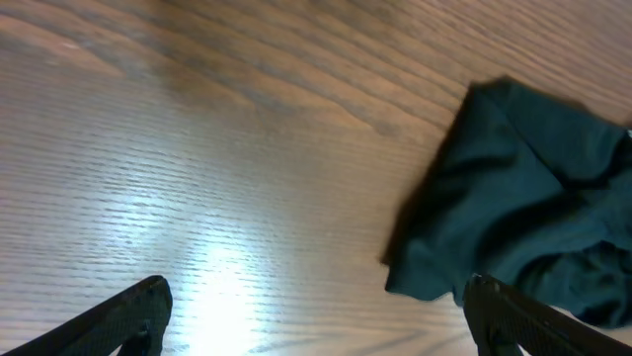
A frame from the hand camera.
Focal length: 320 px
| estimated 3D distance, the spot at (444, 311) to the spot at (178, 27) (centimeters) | 33 |
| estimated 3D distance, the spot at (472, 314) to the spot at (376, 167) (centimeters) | 16 |
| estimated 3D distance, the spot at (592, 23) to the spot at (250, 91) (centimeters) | 30 |
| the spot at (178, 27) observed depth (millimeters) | 176 |
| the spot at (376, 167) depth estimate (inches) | 10 |
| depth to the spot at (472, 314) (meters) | 0.09 |
